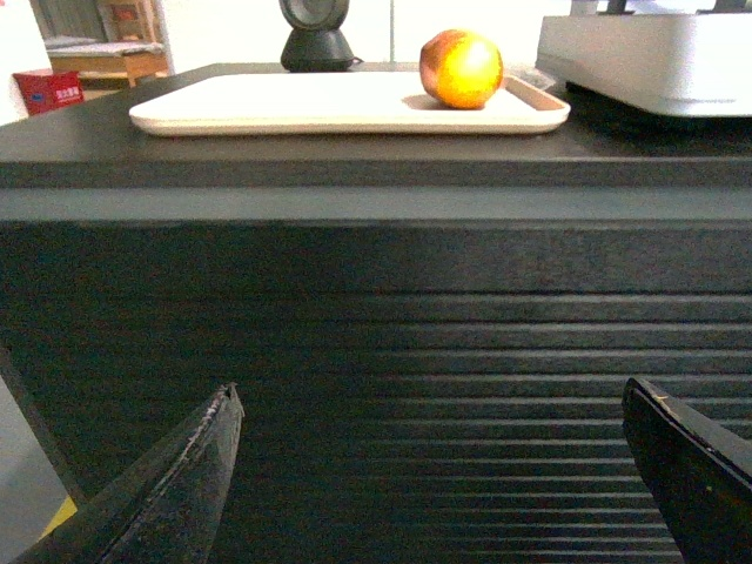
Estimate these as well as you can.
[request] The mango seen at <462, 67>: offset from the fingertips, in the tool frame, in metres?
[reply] 0.049 m to the right, 0.035 m up, 0.316 m forward.
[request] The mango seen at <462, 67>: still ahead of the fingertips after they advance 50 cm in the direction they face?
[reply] No.
